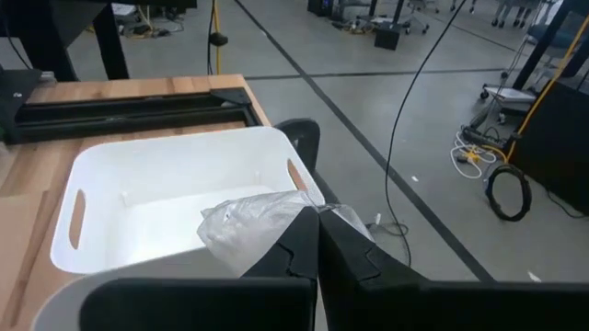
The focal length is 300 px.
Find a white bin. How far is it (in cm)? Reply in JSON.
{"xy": [150, 180], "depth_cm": 29.9}
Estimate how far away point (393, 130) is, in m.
2.08
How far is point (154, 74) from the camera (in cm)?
229.7
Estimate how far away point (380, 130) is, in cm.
208.6
